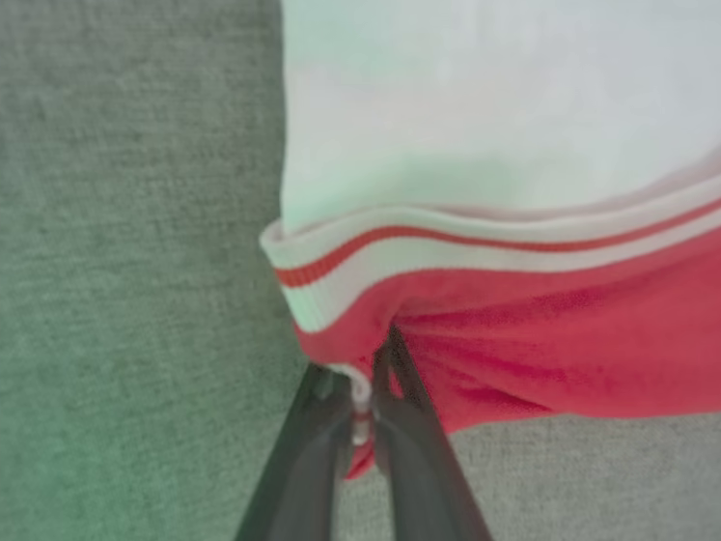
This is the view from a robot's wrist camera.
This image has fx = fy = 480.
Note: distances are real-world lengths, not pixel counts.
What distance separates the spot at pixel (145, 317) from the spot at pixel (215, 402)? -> around 2.2 centimeters
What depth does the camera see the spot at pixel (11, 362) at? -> around 8.6 centimeters
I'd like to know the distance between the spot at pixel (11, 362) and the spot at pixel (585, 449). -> around 12.8 centimeters
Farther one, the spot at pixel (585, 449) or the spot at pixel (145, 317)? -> the spot at pixel (585, 449)
